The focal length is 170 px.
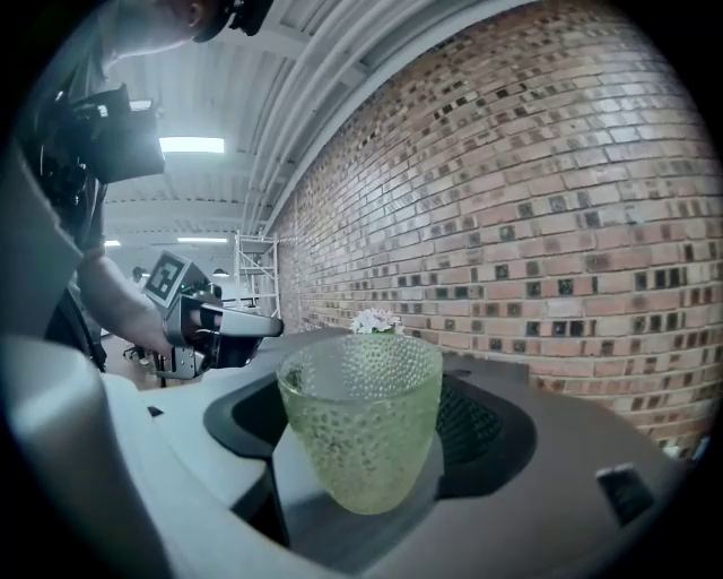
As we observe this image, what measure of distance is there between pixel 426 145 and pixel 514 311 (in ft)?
2.45

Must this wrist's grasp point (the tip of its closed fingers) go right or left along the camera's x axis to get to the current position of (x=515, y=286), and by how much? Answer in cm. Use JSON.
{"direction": "right", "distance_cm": 48.2}

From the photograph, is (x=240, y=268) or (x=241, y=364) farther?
(x=240, y=268)

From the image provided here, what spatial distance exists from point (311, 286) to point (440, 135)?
1430mm

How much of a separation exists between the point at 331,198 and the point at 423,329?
1.12 m

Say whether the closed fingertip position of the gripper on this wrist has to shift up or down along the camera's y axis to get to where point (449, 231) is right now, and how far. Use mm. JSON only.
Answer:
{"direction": "up", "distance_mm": 254}

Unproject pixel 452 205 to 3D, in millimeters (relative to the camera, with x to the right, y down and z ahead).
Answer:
(339, -299, 561)

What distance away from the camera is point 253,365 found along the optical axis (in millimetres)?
581

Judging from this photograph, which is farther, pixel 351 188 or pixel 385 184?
pixel 351 188

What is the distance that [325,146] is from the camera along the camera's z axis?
127.9 cm

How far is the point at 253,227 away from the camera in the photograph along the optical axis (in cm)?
334.5

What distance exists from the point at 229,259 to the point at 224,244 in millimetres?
490

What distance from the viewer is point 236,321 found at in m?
0.18

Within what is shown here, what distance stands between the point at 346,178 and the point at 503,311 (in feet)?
3.81

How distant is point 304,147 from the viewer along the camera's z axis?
6.147 ft

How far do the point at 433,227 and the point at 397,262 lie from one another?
0.751 ft

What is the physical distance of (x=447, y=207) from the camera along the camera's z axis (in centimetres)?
57.5

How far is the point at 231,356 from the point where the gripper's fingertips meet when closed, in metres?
0.21

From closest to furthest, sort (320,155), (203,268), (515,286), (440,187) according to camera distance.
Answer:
(515,286), (440,187), (320,155), (203,268)

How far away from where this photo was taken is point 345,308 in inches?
44.38

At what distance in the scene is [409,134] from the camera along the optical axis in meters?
0.66

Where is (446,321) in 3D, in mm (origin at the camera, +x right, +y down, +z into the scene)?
(326, 142, 608)

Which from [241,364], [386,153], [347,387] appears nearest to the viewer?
[347,387]

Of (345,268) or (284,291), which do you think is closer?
(345,268)

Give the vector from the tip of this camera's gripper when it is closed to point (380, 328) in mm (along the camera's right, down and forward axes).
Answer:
(68, 93, 450)

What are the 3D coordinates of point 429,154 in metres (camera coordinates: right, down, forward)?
(0.291, -0.561, 0.598)

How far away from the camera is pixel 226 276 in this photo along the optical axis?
4.03 meters
